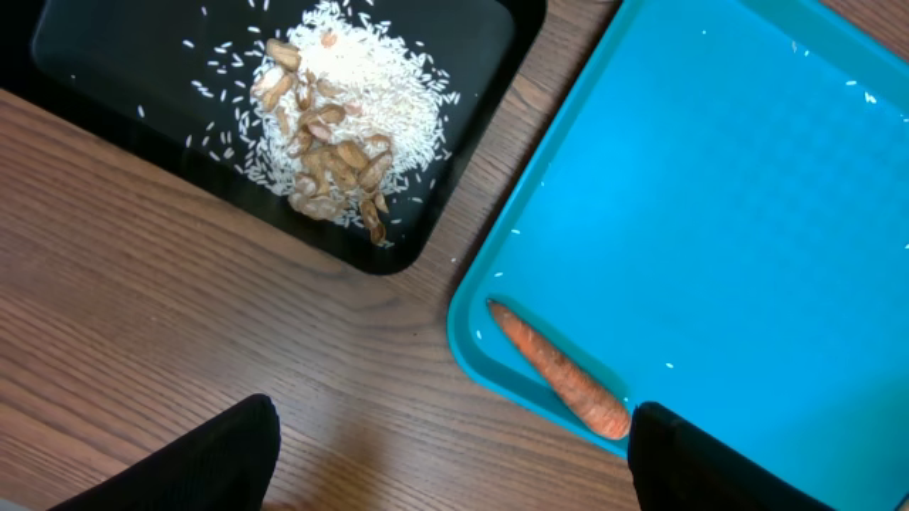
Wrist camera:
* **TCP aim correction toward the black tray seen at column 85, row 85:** 22.1 cm left; 4.4 cm up
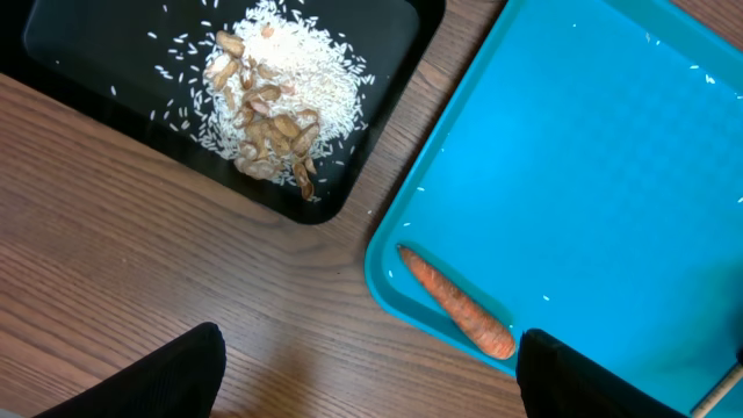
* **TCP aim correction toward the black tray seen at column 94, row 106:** 20.4 cm left; 2.0 cm up
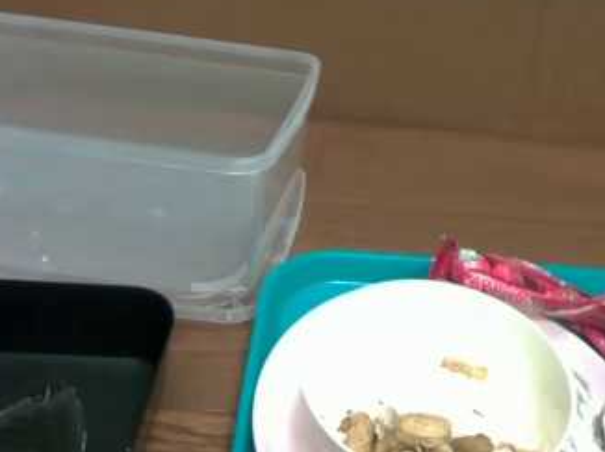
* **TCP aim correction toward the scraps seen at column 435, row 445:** 2.7 cm right; 13.2 cm down
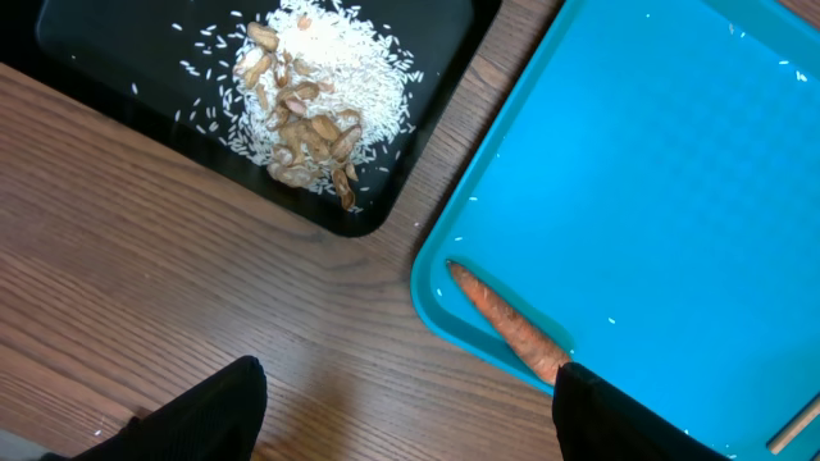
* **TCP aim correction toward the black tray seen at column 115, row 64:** 19.5 cm left; 5.1 cm up
